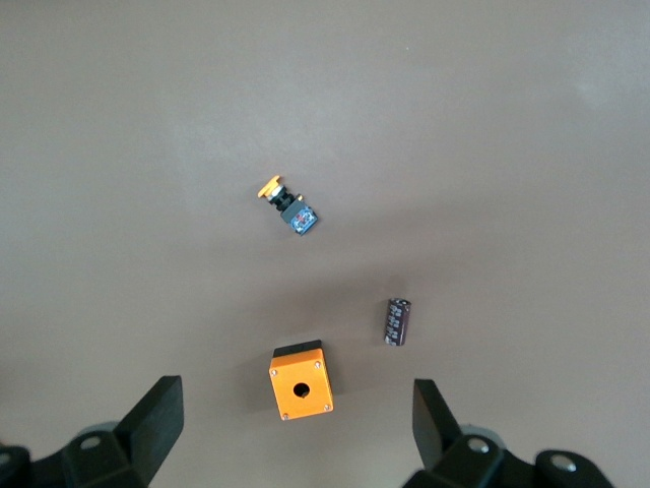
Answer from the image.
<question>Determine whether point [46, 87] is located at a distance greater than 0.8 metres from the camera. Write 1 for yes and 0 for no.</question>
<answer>0</answer>
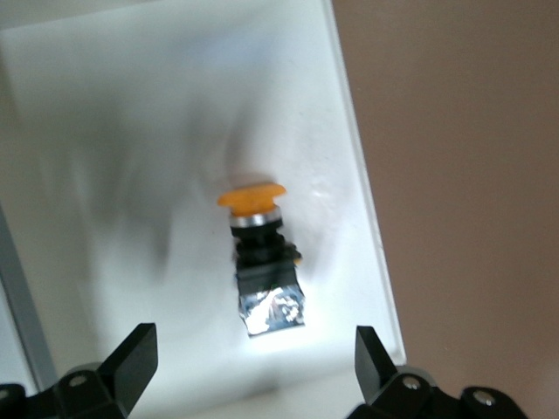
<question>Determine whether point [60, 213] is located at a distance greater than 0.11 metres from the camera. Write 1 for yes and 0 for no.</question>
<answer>1</answer>
